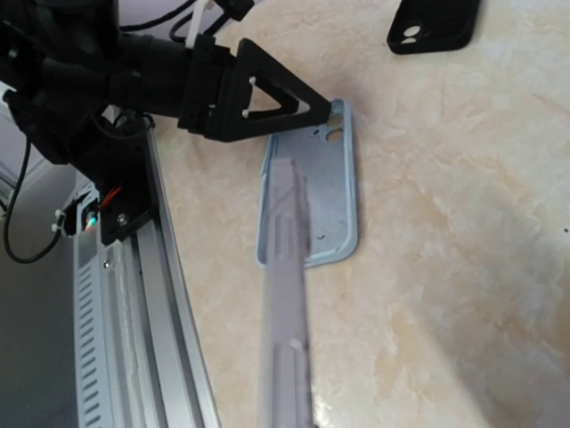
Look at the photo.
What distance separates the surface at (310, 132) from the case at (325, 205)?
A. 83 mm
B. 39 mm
A.
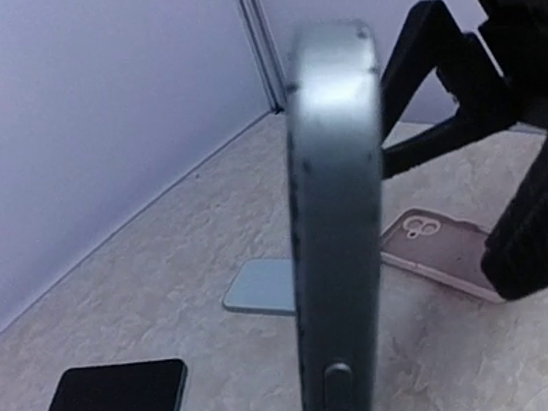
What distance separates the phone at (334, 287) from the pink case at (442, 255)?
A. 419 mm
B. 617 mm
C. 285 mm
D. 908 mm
A.
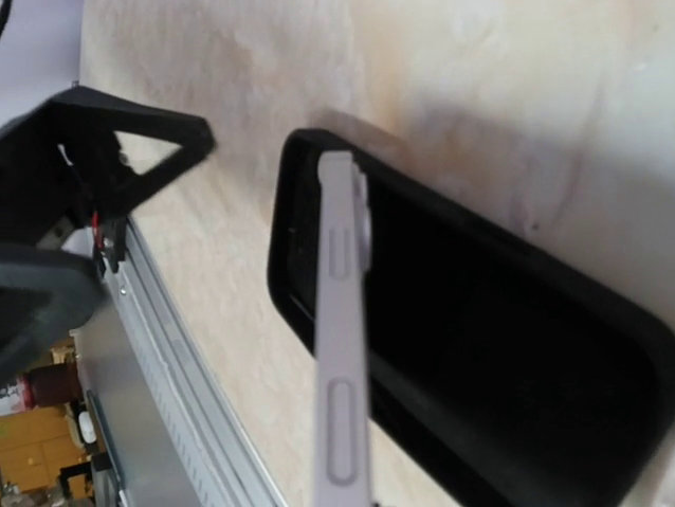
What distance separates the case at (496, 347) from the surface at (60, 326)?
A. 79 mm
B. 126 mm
B.
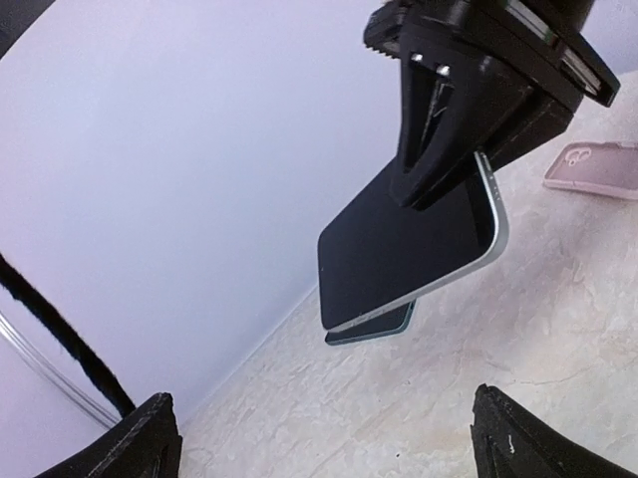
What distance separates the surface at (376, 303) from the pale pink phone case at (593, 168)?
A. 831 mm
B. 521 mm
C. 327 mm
C.
